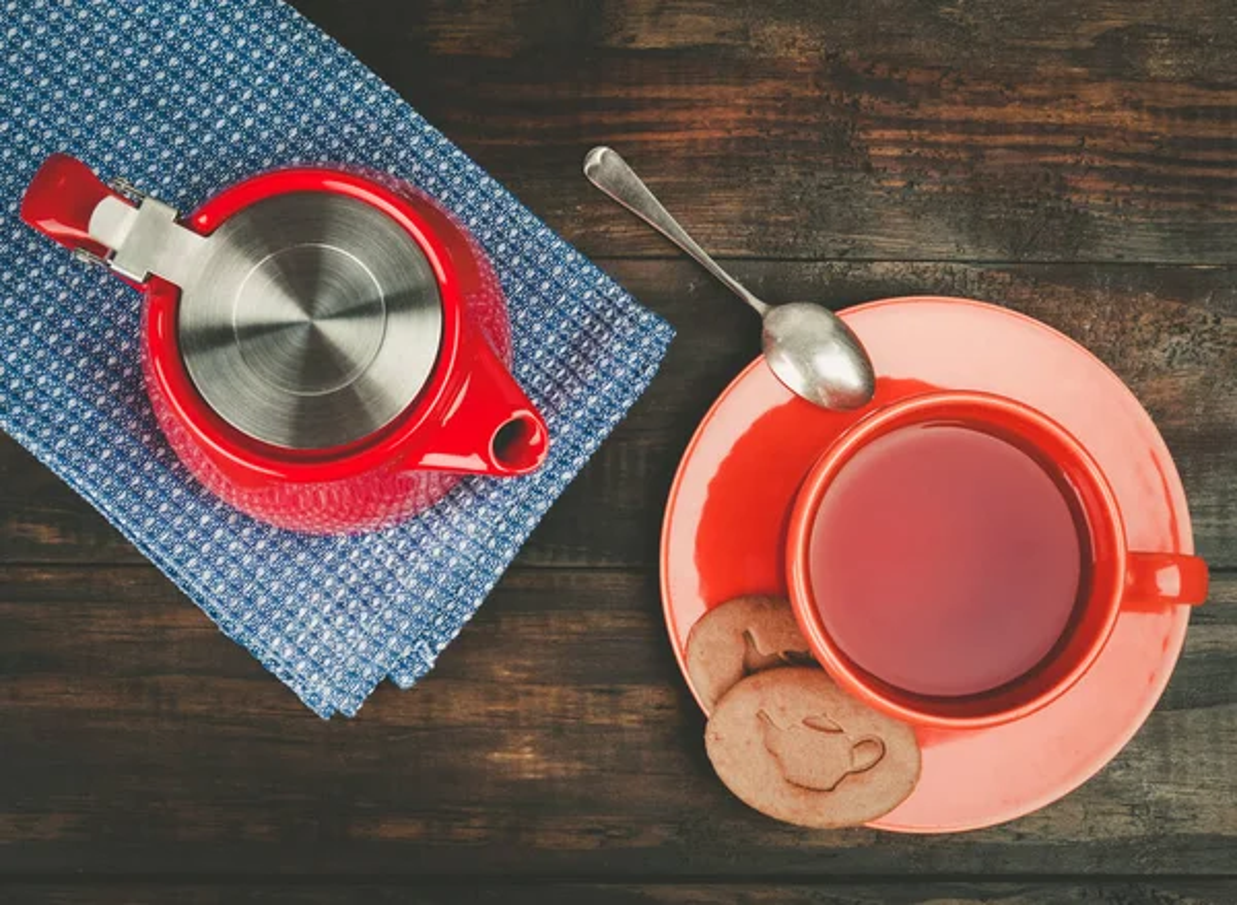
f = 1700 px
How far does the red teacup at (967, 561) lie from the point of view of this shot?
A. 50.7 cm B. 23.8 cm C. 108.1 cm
A. 50.7 cm
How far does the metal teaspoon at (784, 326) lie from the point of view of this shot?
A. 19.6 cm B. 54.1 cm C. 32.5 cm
B. 54.1 cm
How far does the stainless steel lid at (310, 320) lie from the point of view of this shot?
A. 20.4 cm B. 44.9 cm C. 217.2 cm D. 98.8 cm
B. 44.9 cm
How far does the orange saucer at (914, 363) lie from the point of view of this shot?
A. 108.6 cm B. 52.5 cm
B. 52.5 cm
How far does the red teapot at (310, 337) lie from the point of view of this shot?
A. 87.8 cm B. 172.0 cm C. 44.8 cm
C. 44.8 cm
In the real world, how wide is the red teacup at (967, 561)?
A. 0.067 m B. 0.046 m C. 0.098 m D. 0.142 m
C. 0.098 m
